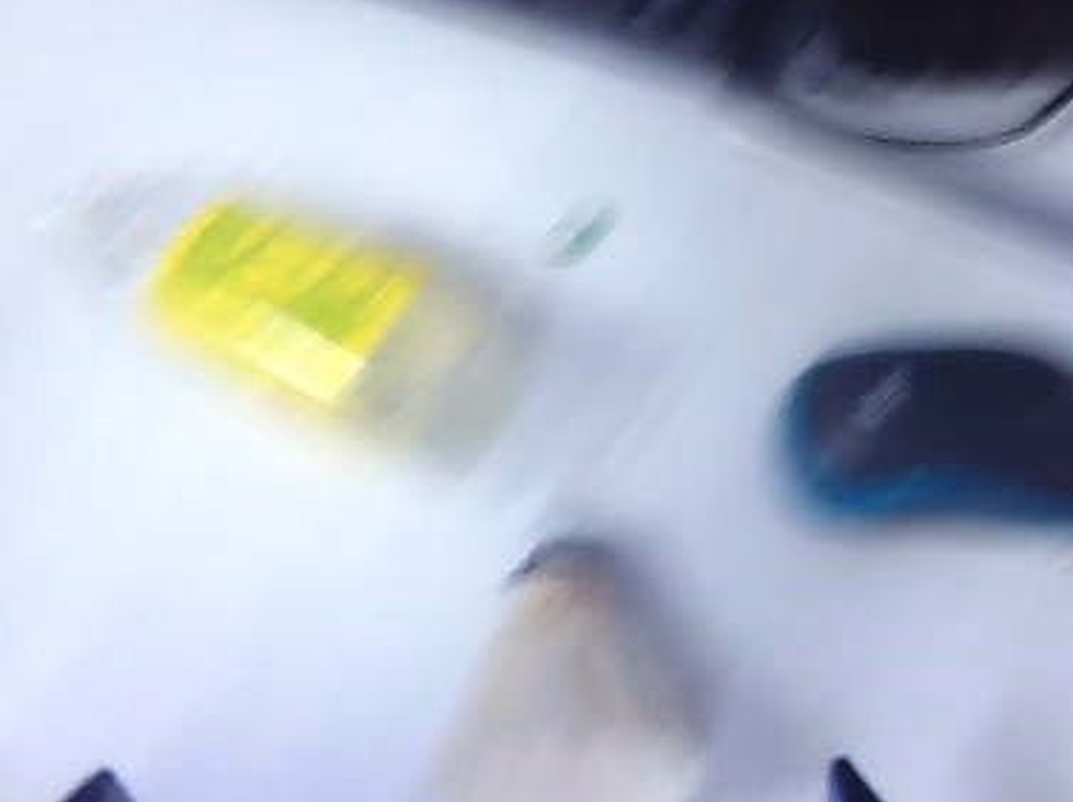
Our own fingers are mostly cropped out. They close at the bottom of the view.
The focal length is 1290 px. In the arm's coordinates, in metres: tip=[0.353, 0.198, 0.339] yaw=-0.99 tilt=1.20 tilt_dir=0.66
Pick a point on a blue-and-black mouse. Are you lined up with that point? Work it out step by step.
Blue-and-black mouse: pixel (897, 430)
Where the gripper would land if it went straight down: below the image
Error right in the image ≈ 0.044 m
Error up in the image ≈ 0.149 m
Image right, in the arm's axes = (cos(yaw), sin(yaw)) = (cos(-0.99), sin(-0.99)) = (0.549, -0.836)
Image up, in the arm's axes = (-sin(yaw), cos(yaw)) = (0.836, 0.549)
Move = error right × image right + error up × image up = 0.044 × (0.549, -0.836) + 0.149 × (0.836, 0.549) = (0.149, 0.045) m
New position = tip + move = (0.353, 0.198) + (0.149, 0.045) = (0.502, 0.243) m
Length of the move = √(0.149² + 0.045²) = 0.156 m
Lined up (within 0.02 m)? 0.156 ≥ 0.02, so no
